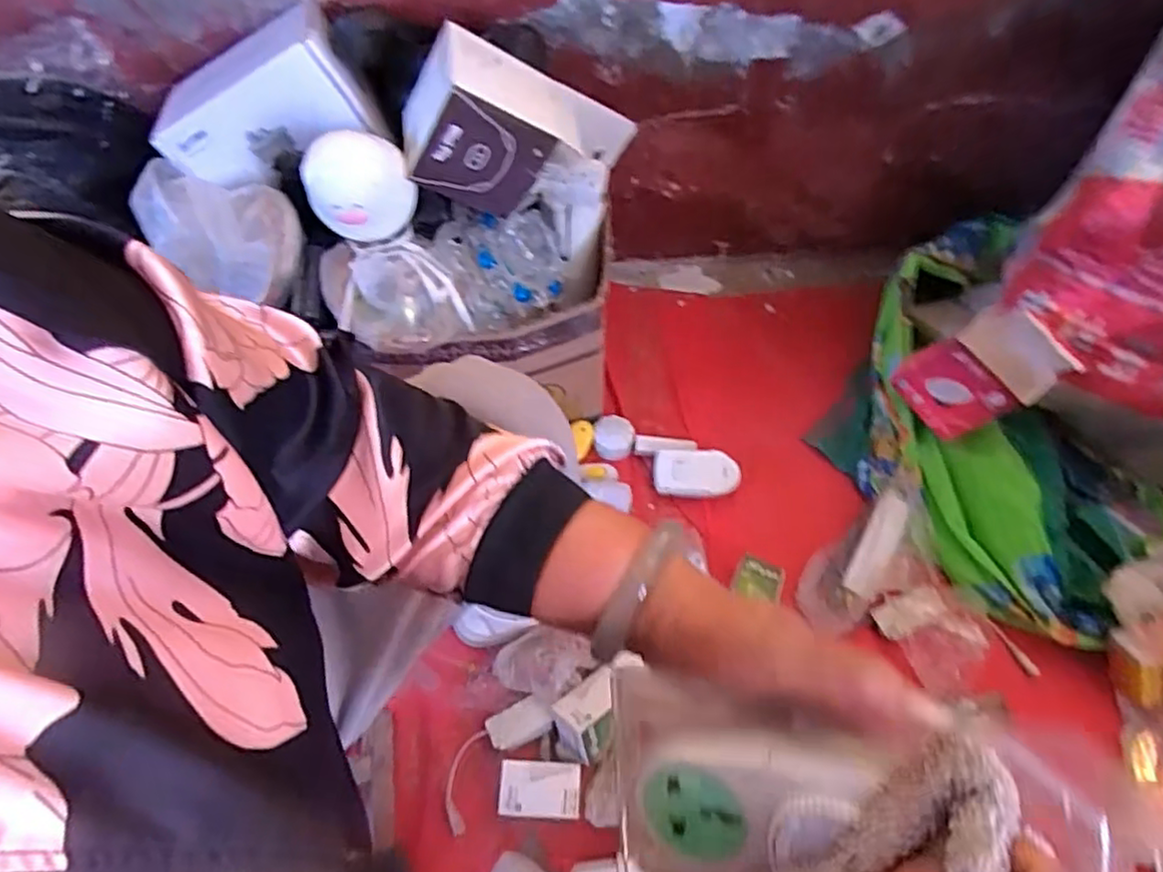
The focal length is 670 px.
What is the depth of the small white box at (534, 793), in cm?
69.2
